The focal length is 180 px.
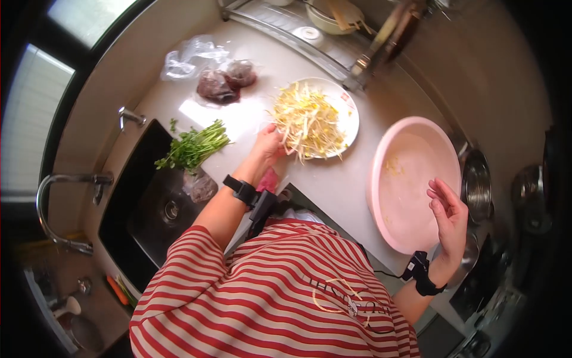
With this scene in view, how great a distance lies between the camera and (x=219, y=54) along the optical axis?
14.21 inches

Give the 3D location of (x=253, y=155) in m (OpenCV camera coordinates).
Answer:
(-0.051, -0.033, 0.363)

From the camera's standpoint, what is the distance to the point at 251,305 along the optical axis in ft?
0.403

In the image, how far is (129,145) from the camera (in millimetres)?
488

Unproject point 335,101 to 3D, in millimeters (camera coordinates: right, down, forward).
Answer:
(155, -191, 461)

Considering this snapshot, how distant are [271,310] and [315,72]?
59.1 cm

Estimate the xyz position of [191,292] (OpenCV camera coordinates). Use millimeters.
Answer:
(-78, 107, 124)

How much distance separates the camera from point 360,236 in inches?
17.87

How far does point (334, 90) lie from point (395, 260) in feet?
1.801

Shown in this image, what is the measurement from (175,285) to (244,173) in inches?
9.87

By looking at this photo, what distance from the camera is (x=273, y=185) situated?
46.5cm

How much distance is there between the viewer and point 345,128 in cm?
44.6

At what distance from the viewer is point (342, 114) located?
0.456 meters

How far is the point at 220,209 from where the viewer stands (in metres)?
0.306

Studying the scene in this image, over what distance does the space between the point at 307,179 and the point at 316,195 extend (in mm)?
46

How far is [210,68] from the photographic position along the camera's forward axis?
1.378 ft
